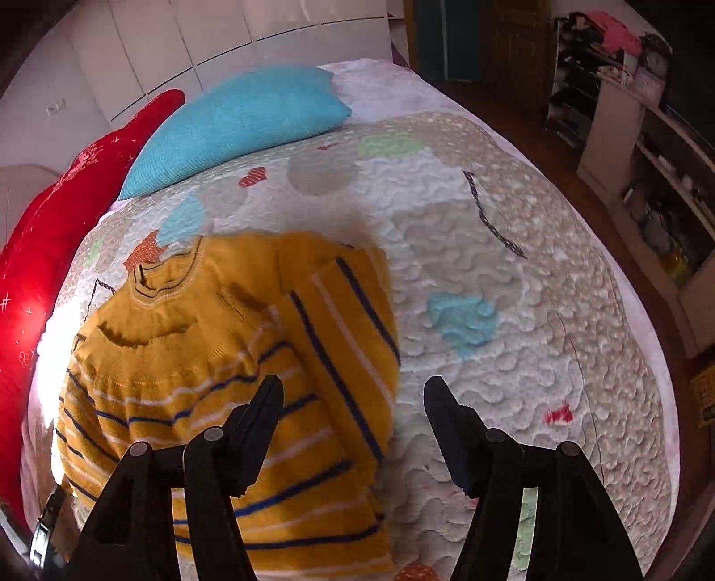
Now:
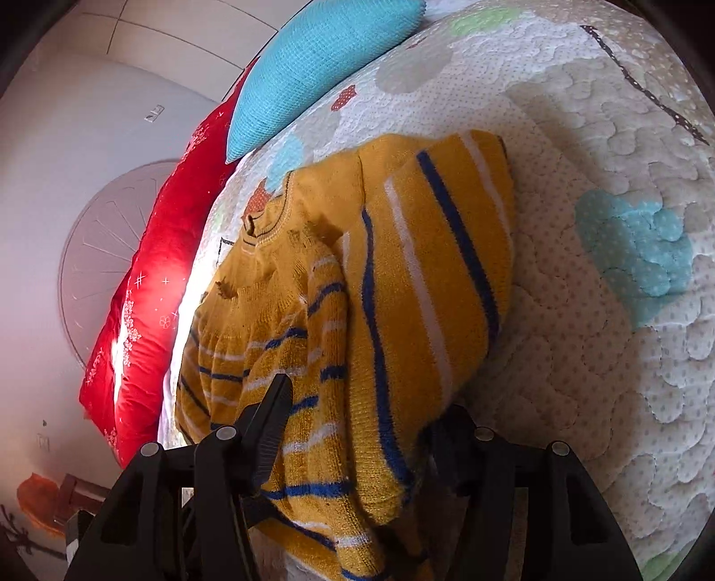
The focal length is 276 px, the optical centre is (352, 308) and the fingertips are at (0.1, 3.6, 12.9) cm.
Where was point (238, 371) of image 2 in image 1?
[162, 415]
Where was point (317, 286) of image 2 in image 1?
[268, 343]
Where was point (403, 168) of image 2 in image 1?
[327, 267]
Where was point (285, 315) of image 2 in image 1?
[218, 365]
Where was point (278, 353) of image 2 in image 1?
[225, 393]
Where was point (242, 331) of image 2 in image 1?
[160, 378]
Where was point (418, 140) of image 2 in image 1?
[327, 244]
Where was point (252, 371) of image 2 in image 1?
[196, 410]
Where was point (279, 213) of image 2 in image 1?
[185, 272]
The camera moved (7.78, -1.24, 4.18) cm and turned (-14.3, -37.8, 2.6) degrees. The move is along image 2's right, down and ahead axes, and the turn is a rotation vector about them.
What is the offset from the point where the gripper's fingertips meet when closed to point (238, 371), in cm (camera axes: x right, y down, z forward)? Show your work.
In image 1: (162, 415)
Lens distortion: too large to triangulate
Estimated depth: about 18.7 cm
Right of the camera: about -8.4 cm
Down from the camera: about 4.6 cm
Offset = (right, down, depth) - fingertips = (-8.4, 4.6, 18.7) - (0.1, 3.6, 12.9) = (-8.5, 1.0, 5.8) cm
Is that point where the fingertips would close? no
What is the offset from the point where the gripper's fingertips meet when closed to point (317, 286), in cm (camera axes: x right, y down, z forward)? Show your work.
In image 1: (268, 343)
Lens distortion: small
With the camera's turn undone = (268, 343) rotated by (14.3, 37.8, -2.6) degrees = (458, 271)
Shift in x = 458 - 317 = 141 px
Pixels from centre = 458 - 352 = 106 px
Depth = (focal length * move right - pixels from centre * move ahead) / shift = (276 * 7.78 - 106 * 4.18) / 141 = (2147.28 - 443.08) / 141 = 1704.2 / 141 = 12.1 cm
Right of the camera = (x - centre x) * depth / focal length = (317 - 352) * 12.1 / 276 = -1.5 cm
Down from the camera = (y - centre y) * depth / focal length = (286 - 308) * 12.1 / 276 = -1.0 cm
Offset = (right, down, depth) - fingertips = (-1.5, -1.0, 12.1) - (0.1, 3.6, 12.9) = (-1.6, -4.6, -0.8) cm
Is that point where the fingertips would close? no
